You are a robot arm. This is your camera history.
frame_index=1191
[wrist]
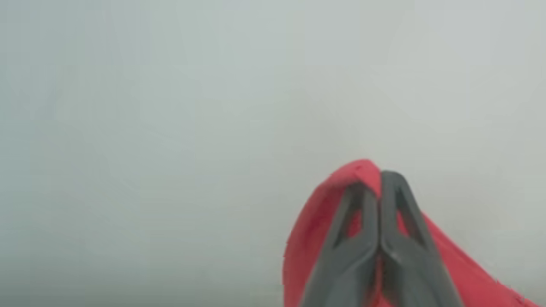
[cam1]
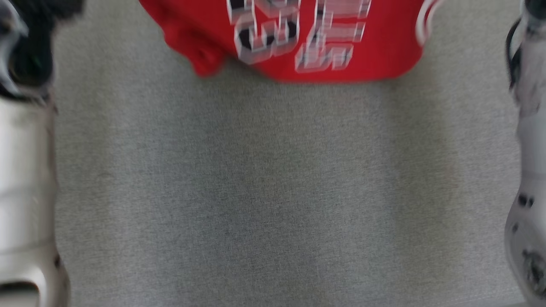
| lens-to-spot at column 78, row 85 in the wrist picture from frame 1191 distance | 14 inches |
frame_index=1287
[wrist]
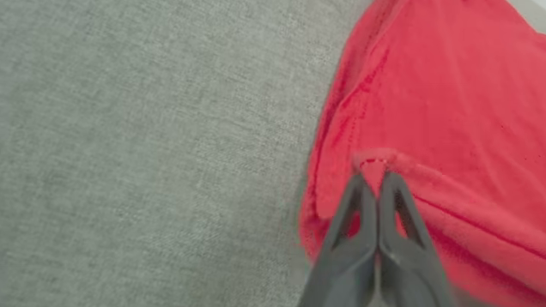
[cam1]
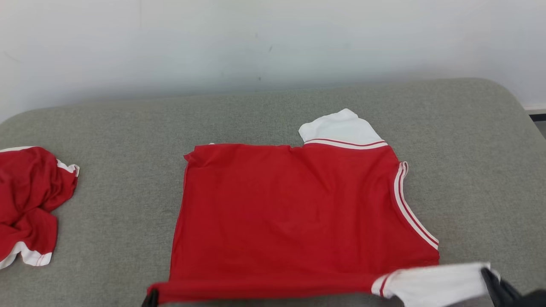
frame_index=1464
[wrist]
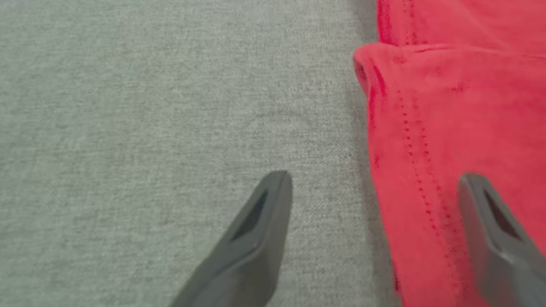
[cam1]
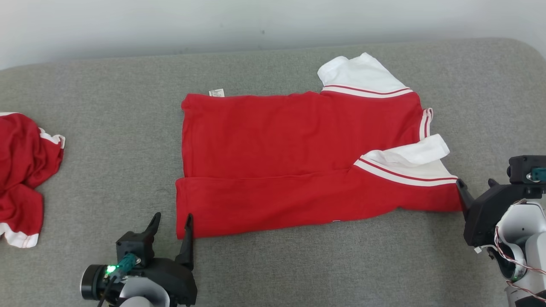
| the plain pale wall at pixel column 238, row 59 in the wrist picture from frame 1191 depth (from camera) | 15 inches |
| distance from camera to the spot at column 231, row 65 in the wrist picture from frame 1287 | 7 inches |
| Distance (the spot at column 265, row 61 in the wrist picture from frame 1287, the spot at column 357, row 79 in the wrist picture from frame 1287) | 2 inches |
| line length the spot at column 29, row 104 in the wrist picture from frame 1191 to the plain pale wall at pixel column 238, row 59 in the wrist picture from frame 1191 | 7 inches |
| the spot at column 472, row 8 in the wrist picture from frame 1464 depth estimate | 7 inches |
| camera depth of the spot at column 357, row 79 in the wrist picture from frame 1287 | 8 inches |
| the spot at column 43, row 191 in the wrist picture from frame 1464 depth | 6 inches |
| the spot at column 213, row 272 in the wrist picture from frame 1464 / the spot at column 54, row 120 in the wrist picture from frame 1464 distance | 4 inches |
